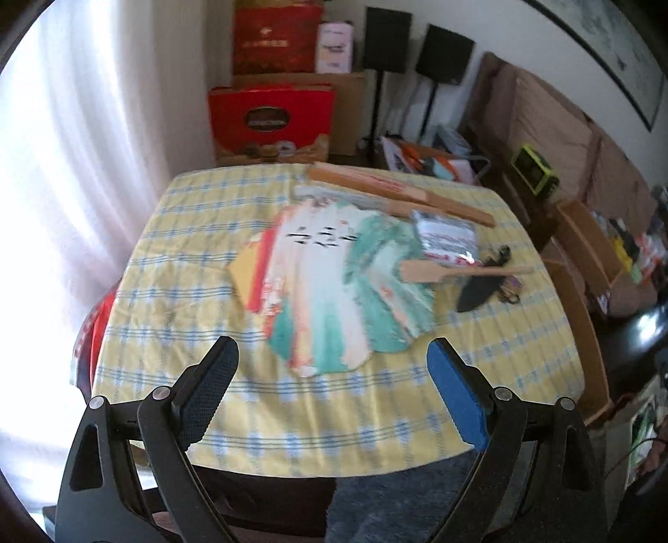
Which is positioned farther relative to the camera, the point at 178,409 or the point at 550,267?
the point at 550,267

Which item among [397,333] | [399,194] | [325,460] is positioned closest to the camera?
[325,460]

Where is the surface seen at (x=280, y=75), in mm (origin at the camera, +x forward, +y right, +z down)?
(527, -134, -507)

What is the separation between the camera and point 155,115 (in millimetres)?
281

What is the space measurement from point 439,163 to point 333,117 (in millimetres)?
360

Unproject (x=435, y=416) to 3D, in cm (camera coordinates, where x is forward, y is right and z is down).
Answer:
(18.2, 8.9, 12.6)

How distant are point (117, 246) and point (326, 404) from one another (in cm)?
48.0

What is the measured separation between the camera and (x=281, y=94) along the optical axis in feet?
1.65

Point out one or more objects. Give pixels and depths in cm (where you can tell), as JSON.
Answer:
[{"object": "silver packet", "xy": [446, 238], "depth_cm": 27.6}, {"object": "wooden paddle", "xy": [459, 272], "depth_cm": 25.5}, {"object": "yellow checked cloth", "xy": [200, 334], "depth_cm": 21.2}, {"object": "black fan", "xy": [479, 287], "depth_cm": 26.5}, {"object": "curtain", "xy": [84, 146]}]

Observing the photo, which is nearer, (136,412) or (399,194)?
(136,412)

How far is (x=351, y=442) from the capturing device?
0.550ft

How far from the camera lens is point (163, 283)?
0.24 m

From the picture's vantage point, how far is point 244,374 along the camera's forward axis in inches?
7.71

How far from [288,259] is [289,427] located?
0.516 ft

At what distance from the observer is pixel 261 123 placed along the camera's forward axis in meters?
0.56

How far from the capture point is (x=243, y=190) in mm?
339

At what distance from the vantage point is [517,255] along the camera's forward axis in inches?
12.52

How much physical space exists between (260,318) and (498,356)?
0.25 m
